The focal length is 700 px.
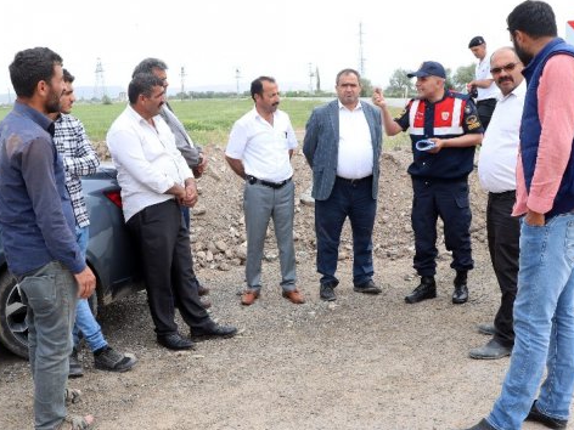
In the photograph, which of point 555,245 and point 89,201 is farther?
point 89,201

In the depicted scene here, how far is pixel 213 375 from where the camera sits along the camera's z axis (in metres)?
4.58

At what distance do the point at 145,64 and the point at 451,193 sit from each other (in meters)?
2.75

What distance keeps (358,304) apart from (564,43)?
3351 millimetres

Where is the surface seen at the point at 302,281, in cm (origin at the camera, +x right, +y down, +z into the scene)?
(15, 66, 695)

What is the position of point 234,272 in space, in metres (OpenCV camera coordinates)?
(-0.55, 0.60, 7.28)

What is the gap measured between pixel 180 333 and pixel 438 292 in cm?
243

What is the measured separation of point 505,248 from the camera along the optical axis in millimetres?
4950

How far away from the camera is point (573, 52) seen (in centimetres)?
321

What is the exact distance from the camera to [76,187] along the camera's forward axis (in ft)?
15.1

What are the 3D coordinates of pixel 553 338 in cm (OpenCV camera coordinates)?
(140, 65, 369)

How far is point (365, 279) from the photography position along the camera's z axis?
6.50m

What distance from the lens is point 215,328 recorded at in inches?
210

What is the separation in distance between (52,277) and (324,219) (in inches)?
129

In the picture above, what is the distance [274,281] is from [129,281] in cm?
198

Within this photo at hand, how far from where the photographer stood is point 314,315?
5.87 meters

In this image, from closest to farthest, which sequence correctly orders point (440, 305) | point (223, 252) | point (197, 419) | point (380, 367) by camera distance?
point (197, 419) → point (380, 367) → point (440, 305) → point (223, 252)

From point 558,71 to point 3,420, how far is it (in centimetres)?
348

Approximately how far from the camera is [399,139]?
13.6 meters

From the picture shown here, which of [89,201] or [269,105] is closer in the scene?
[89,201]

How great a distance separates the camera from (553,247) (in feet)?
11.0

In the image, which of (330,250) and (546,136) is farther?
(330,250)

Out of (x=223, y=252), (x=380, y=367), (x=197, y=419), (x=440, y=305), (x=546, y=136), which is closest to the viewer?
(x=546, y=136)
